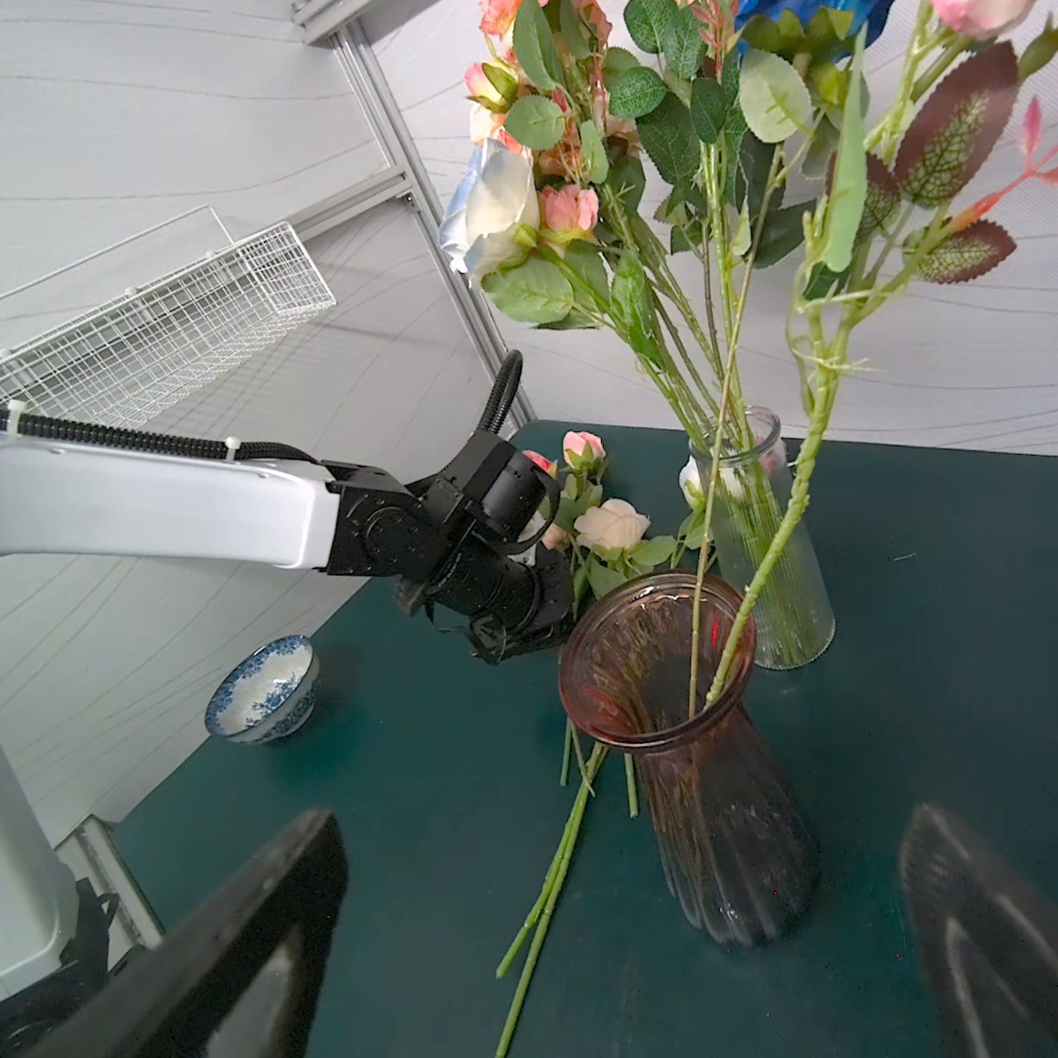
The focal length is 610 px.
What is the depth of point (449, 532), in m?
0.45
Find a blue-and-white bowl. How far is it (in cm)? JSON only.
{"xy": [261, 705], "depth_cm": 66.9}
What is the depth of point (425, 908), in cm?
46.7
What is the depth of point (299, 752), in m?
0.63
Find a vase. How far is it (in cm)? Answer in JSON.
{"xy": [736, 842], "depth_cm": 33.6}
